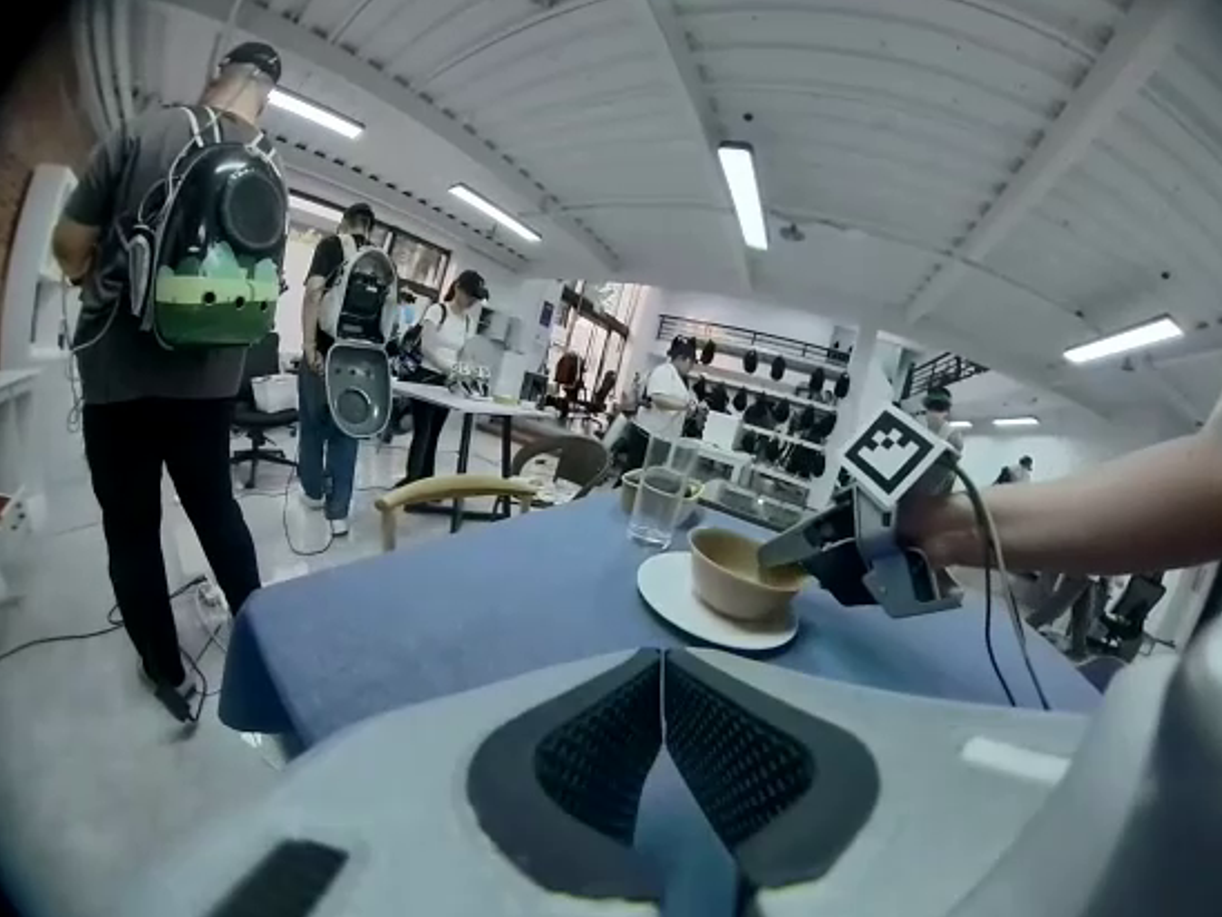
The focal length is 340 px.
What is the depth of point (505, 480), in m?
0.83
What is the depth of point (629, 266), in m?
4.20
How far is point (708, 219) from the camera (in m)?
2.76
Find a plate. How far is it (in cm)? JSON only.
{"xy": [667, 583], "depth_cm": 31.0}
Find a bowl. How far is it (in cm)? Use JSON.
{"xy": [732, 583], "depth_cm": 26.7}
